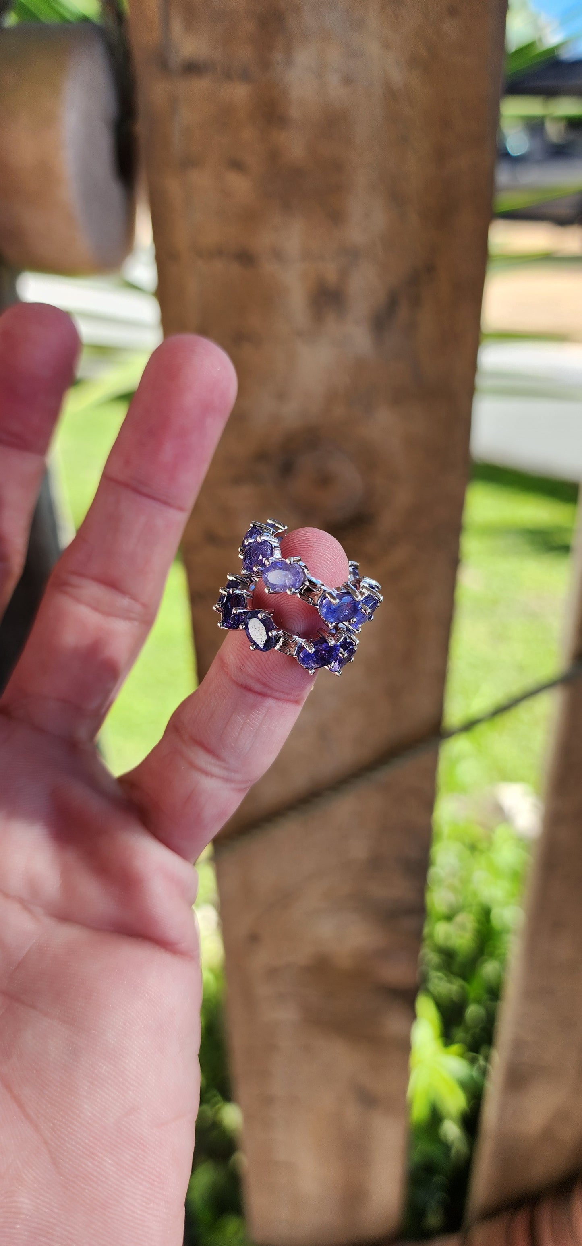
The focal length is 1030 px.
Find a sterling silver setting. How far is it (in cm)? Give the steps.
Location: (301, 586)
Edge pixels: (228, 576), (358, 637)
Apparent size = sqrt((358 - 228)^2 + (637 - 576)^2) = 144 px
Real size ≈ 2.4 cm
Distance = focal length * real size / apparent size = 1030 * 2.4 / 144 = 17.2 cm
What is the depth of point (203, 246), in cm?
19.3
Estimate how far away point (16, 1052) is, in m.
0.180
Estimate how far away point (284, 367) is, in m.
0.202
